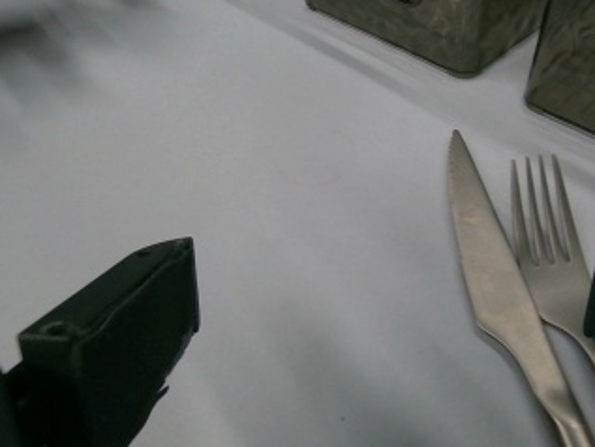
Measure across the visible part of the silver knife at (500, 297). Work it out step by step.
Actual size ≈ 2.0 cm
Edges: (474, 310), (525, 287)
Size in pixels = sqrt((525 - 474)^2 + (310 - 287)^2) = 56 px
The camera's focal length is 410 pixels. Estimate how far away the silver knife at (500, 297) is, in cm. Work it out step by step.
Depth = focal length * actual size / size in pixels = 410 * 2.0 / 56 = 14.6 cm
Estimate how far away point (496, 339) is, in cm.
13.6
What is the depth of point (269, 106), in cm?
22.8
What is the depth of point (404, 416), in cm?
12.6
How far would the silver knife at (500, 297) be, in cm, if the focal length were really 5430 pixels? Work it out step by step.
Depth = focal length * actual size / size in pixels = 5430 * 2.0 / 56 = 193.9 cm
